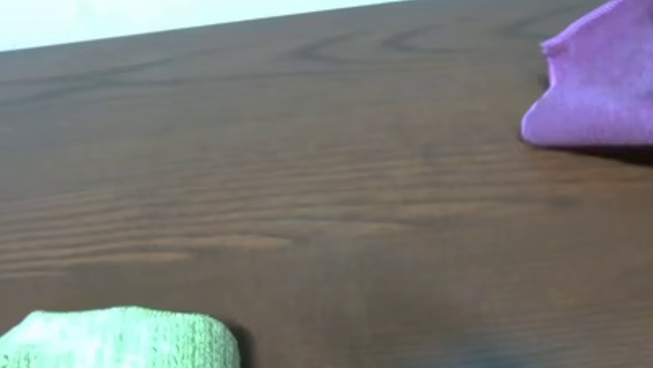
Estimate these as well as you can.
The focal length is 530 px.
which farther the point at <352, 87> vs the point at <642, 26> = point at <352, 87>
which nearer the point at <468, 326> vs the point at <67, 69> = point at <468, 326>
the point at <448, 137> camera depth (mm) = 386
